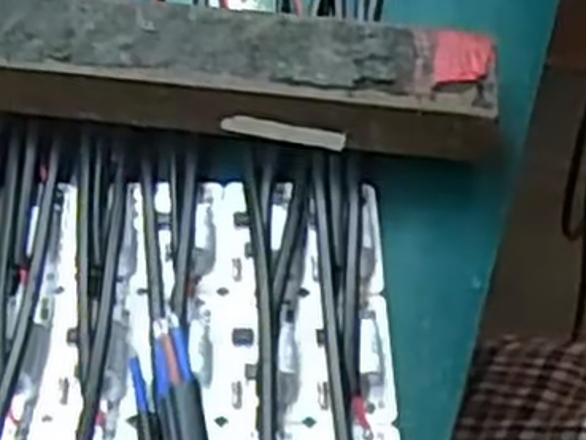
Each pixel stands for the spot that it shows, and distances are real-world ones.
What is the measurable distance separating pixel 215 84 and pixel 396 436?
0.326ft

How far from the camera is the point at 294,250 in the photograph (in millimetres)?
273

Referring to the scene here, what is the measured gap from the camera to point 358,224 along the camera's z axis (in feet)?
0.912

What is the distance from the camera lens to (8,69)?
0.282m

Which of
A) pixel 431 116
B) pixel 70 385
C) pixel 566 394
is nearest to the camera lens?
pixel 70 385

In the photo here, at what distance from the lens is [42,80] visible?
28.4 cm

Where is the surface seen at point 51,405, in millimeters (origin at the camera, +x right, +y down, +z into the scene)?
(-55, 42, 246)

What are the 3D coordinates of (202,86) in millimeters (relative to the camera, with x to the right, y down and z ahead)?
(-23, -34, 280)

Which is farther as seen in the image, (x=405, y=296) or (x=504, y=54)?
(x=504, y=54)

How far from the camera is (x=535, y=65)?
0.314m

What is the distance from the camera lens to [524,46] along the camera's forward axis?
31.9cm

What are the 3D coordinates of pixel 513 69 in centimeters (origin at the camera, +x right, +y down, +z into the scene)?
(6.2, -4.3, 31.3)

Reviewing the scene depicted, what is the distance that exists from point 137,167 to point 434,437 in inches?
4.14

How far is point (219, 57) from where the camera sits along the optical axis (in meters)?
0.284

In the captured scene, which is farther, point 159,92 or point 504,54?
point 504,54

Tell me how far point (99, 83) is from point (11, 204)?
0.128 feet

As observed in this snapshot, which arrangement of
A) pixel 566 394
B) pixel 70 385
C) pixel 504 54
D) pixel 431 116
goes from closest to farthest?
pixel 70 385 → pixel 431 116 → pixel 504 54 → pixel 566 394

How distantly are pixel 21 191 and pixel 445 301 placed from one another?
113 mm

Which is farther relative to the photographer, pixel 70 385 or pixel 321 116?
pixel 321 116

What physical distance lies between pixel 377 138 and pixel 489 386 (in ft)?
0.442

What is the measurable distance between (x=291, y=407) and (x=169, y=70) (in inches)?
3.65

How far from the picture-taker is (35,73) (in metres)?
0.282

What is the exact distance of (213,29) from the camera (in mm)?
291
